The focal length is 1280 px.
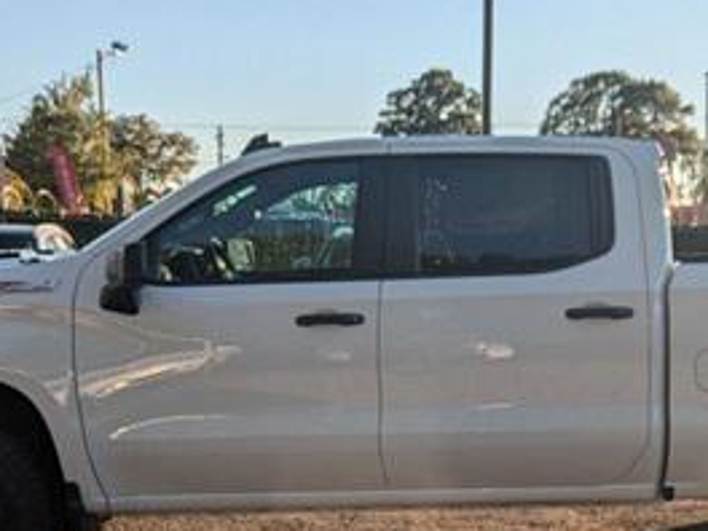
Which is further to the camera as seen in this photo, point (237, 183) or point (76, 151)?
point (76, 151)

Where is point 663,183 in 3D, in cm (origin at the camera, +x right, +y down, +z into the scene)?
(130, -34, 532)

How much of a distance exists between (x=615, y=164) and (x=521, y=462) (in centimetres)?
128

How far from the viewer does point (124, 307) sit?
5113 millimetres

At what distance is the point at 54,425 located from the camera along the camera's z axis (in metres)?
5.20

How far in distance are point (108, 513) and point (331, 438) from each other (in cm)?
98

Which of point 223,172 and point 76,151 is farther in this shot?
point 76,151

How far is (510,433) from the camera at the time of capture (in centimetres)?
504

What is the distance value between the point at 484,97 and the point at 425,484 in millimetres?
13434

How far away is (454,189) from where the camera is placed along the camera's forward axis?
5247mm

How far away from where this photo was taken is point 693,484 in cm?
504

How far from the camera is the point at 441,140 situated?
17.6ft

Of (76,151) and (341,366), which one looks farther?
(76,151)

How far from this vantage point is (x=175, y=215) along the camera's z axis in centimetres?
524

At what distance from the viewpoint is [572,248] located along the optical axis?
202 inches

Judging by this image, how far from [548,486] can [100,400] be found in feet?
6.01

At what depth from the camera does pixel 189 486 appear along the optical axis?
5187 mm

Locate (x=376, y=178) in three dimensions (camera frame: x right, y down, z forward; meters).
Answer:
(0.10, -0.35, 5.25)

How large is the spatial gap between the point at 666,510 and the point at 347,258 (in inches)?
114

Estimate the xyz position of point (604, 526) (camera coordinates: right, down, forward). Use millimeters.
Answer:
(1344, 1400, 6692)

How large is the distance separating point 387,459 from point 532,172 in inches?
51.6
